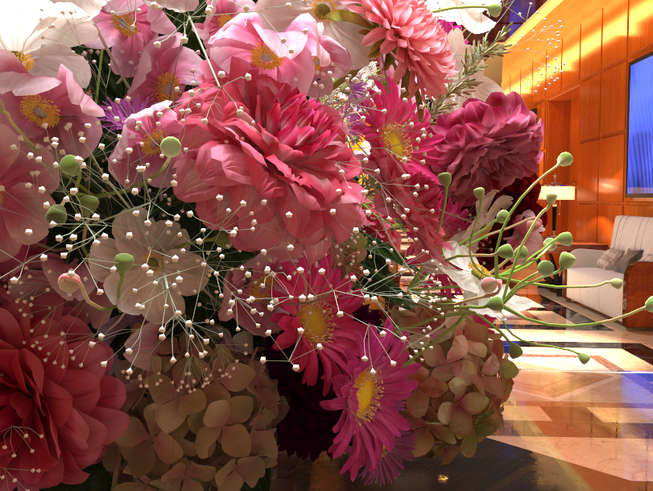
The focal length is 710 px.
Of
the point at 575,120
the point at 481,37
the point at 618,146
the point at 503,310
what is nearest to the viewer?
the point at 503,310

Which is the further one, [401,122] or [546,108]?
[546,108]

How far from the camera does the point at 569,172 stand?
11.0 m

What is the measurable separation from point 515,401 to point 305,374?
823 millimetres

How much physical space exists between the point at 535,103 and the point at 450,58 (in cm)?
1192

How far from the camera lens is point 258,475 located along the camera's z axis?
17.0 inches

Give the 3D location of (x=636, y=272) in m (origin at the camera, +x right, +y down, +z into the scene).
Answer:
(2.56, 0.22, 5.90)

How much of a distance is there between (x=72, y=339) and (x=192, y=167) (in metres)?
0.12

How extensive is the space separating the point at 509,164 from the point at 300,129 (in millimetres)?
248

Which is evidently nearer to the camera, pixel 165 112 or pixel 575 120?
pixel 165 112

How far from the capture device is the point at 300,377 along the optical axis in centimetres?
48

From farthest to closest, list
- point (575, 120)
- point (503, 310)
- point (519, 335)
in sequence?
point (575, 120), point (503, 310), point (519, 335)

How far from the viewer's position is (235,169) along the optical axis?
0.32 meters

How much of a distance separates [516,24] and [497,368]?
358 inches

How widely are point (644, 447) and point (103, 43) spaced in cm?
86

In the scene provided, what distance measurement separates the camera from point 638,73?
737cm

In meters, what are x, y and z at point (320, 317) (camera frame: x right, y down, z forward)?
(0.00, 0.04, 0.45)

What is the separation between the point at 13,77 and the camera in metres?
0.32

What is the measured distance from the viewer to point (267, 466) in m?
0.46

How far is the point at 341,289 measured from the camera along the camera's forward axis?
459mm

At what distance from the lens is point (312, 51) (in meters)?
0.39

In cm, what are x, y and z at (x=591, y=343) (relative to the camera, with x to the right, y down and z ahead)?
(201, 74, 543)

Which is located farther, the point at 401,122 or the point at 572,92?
the point at 572,92
